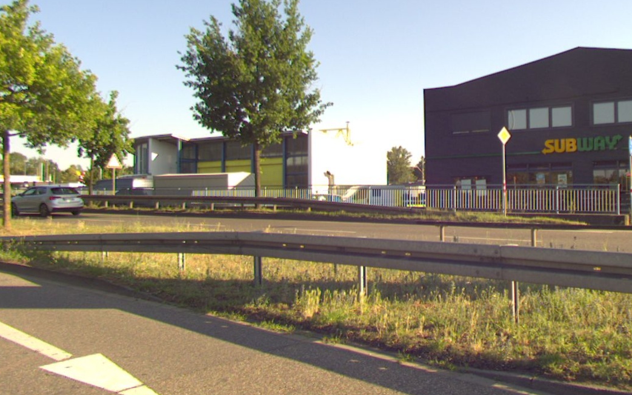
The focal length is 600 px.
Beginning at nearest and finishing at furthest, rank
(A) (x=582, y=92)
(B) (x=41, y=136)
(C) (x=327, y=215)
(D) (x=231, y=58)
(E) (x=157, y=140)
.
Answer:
(B) (x=41, y=136) → (C) (x=327, y=215) → (D) (x=231, y=58) → (A) (x=582, y=92) → (E) (x=157, y=140)

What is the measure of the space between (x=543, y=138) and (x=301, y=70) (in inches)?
503

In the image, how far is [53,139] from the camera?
66.1 ft

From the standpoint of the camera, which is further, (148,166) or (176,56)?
(148,166)

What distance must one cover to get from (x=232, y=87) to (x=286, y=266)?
1974 centimetres

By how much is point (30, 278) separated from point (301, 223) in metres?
13.9

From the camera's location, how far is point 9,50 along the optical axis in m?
18.1

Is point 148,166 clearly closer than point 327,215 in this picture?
No

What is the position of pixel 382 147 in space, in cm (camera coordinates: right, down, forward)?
(588, -424, 5267)

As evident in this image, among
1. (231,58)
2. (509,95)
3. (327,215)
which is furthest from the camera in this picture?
(509,95)

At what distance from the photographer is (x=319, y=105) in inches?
1081

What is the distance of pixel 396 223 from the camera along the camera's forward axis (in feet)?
69.6

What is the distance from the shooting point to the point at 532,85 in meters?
30.2

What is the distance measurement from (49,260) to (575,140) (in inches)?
975

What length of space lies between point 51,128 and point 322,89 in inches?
471

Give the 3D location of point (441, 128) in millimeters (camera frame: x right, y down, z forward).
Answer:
(7059, -3754, 33398)

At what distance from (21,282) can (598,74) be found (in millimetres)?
26403

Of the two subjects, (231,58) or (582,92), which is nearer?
(231,58)

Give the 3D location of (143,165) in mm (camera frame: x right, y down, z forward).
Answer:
(-14281, -2687, 53671)

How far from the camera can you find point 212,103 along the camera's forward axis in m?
27.0

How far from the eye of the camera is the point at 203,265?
10933 millimetres

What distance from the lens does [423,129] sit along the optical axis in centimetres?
3383

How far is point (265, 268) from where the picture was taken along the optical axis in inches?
407
